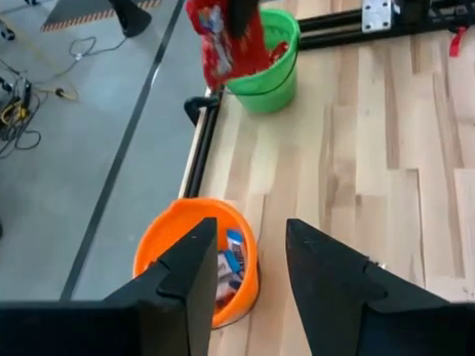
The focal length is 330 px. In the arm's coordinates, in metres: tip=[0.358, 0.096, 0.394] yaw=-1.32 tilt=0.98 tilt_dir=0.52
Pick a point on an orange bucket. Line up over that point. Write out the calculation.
Orange bucket: pixel (189, 210)
Where the gripper would land: (350, 350)
Offset right in the picture: about -0.173 m
Offset up in the picture: about 0.172 m
Picture right, in the arm's axes = (cos(yaw), sin(yaw)) = (cos(-1.32), sin(-1.32)) = (0.248, -0.969)
Picture up, in the arm's axes = (-sin(yaw), cos(yaw)) = (0.969, 0.248)
Move = offset right * picture right + offset up * picture up = -0.173 * (0.248, -0.969) + 0.172 * (0.969, 0.248) = (0.124, 0.210) m
New position = tip + move = (0.358, 0.096) + (0.124, 0.210) = (0.482, 0.306) m
Length of the move = sqrt(0.124^2 + 0.210^2) = 0.244 m
Lined up already (within 0.02 m)? 0.244 >= 0.02, so no
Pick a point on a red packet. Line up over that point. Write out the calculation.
Red packet: pixel (236, 57)
Where the gripper would land: (350, 350)
Offset right in the picture: about -0.026 m
Offset up in the picture: about 0.188 m
Picture right, in the arm's axes = (cos(yaw), sin(yaw)) = (cos(-1.32), sin(-1.32)) = (0.248, -0.969)
Picture up, in the arm's axes = (-sin(yaw), cos(yaw)) = (0.969, 0.248)
Move = offset right * picture right + offset up * picture up = -0.026 * (0.248, -0.969) + 0.188 * (0.969, 0.248) = (0.176, 0.072) m
New position = tip + move = (0.358, 0.096) + (0.176, 0.072) = (0.534, 0.168) m
Length of the move = sqrt(0.176^2 + 0.072^2) = 0.190 m
Lined up already (within 0.02 m)? 0.190 >= 0.02, so no
